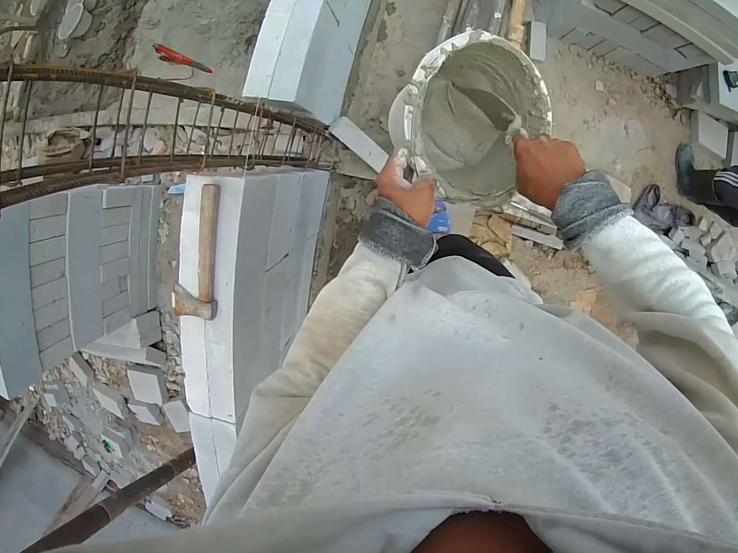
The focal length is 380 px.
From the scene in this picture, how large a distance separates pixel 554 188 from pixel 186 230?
721 mm

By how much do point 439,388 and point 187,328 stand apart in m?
0.742

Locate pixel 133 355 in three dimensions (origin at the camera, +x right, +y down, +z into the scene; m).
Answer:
(-1.261, 0.371, 1.681)

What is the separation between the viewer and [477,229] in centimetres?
169.9

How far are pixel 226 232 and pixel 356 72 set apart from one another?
976 millimetres

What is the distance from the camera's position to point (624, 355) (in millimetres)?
262

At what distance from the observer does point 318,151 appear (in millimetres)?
1465

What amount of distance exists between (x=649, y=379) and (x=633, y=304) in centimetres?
13.3

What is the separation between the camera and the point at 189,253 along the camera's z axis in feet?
2.539

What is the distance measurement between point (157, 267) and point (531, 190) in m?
1.874

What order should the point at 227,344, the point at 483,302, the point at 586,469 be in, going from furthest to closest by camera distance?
the point at 227,344 > the point at 483,302 > the point at 586,469

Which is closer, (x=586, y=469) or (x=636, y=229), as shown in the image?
(x=586, y=469)

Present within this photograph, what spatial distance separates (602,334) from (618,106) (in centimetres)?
179.7

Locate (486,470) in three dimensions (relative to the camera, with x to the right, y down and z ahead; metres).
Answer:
(0.064, 0.110, 0.186)

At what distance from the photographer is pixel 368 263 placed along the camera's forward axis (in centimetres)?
42.6

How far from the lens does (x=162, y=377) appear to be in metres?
1.876

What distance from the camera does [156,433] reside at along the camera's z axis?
221.1 centimetres

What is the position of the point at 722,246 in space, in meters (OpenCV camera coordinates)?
(2.030, -0.247, 1.478)

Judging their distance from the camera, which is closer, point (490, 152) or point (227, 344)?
point (490, 152)

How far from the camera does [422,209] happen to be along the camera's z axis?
16.71 inches

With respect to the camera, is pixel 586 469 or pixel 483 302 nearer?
pixel 586 469

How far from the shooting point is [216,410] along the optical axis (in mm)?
882

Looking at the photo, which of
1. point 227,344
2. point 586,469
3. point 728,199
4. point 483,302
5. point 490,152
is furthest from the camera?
point 728,199
